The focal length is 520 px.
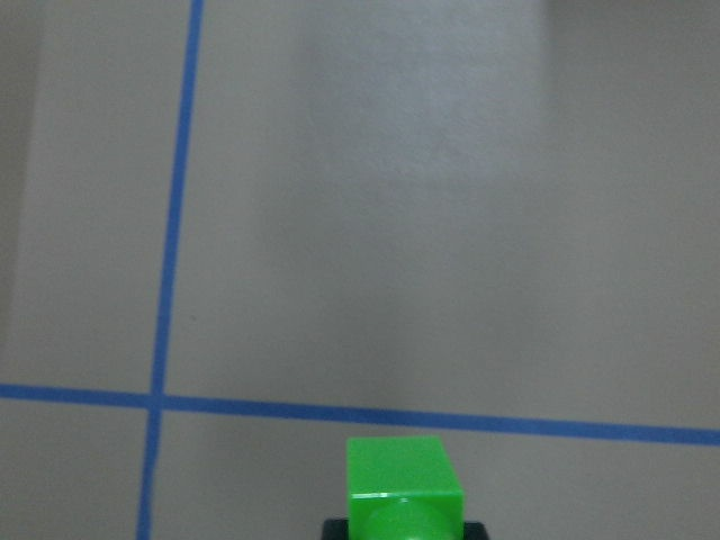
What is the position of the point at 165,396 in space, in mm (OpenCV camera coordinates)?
(-131, 86, 349)

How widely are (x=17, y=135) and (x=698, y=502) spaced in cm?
52.6

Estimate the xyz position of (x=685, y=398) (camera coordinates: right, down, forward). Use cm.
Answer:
(20.4, 8.2, 32.6)

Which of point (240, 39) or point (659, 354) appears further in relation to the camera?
point (240, 39)

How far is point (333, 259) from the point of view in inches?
13.97

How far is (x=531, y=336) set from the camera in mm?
338

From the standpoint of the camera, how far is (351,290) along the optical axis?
13.81 inches

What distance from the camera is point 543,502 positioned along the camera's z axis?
323mm

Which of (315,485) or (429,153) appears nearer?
(315,485)

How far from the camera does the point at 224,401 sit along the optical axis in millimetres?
346

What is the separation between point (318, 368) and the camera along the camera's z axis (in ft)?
1.131

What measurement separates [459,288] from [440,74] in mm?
153

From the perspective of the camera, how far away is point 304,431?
0.339 meters

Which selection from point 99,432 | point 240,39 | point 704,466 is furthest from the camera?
point 240,39

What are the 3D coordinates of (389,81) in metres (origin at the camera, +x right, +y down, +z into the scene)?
(0.020, -0.133, 0.371)

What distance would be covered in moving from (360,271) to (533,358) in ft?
0.414

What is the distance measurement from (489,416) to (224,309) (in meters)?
0.189

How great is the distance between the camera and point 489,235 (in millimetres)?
350

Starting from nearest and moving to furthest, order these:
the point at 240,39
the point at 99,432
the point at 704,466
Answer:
the point at 704,466 < the point at 99,432 < the point at 240,39

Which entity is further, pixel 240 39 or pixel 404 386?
pixel 240 39

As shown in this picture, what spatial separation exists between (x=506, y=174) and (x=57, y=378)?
1.106 feet

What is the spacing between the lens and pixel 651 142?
35.1 centimetres

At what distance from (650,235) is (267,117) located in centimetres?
27.4
